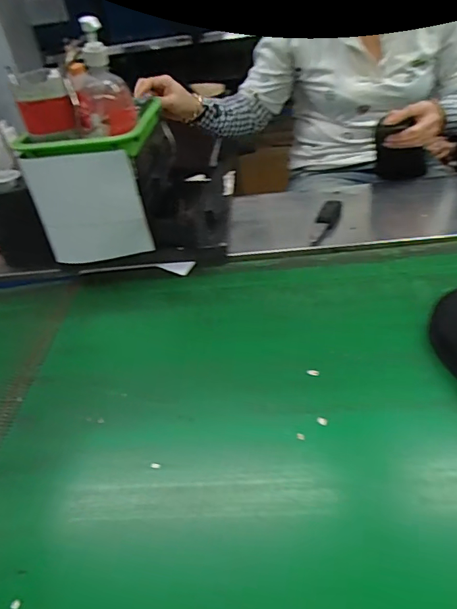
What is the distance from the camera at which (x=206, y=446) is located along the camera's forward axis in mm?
532

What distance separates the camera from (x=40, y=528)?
1.560 ft

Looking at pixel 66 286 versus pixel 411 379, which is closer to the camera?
pixel 411 379

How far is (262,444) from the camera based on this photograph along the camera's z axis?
52.5cm

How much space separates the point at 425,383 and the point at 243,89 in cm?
86.2

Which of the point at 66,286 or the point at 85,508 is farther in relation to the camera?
the point at 66,286

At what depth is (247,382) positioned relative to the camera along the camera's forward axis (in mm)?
597

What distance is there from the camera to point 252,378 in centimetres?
60.2

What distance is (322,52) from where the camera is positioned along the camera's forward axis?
1.051 metres

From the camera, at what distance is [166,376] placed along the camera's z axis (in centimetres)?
61.6

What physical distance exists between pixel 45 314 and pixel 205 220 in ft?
1.023

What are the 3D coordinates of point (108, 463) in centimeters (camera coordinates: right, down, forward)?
(-13.2, 17.5, 52.5)

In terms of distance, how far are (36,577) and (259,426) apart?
0.261m

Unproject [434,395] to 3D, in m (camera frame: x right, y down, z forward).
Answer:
(0.241, 0.107, 0.556)

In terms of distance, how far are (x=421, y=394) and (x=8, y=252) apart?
74.4 centimetres

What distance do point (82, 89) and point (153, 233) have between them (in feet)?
0.794

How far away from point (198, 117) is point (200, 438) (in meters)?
0.732

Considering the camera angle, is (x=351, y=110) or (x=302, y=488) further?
(x=351, y=110)

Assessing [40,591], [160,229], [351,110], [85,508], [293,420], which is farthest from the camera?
[351,110]

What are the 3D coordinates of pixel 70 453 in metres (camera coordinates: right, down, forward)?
(-0.180, 0.170, 0.542)

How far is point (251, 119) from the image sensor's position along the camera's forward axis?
3.749ft

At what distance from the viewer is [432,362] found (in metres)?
0.597

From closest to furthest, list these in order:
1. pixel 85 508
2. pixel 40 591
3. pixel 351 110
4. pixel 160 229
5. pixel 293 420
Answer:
pixel 40 591, pixel 85 508, pixel 293 420, pixel 160 229, pixel 351 110
